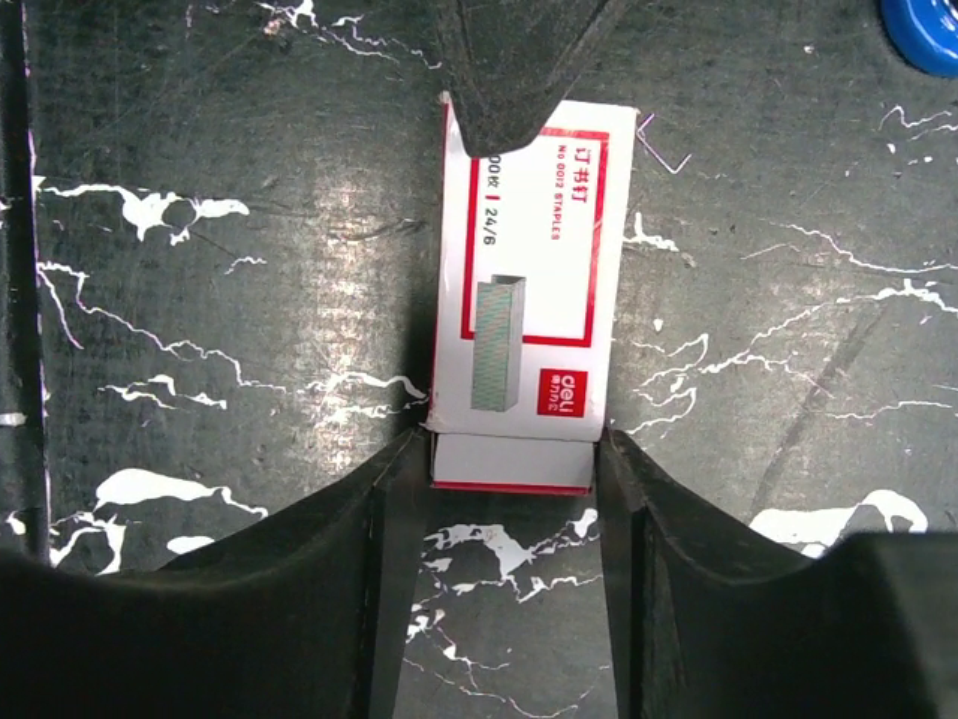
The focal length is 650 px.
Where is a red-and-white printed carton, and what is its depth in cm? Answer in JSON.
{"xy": [536, 198], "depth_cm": 13.2}
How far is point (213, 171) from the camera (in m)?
0.138
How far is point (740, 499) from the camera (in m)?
0.161
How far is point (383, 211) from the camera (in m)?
0.142
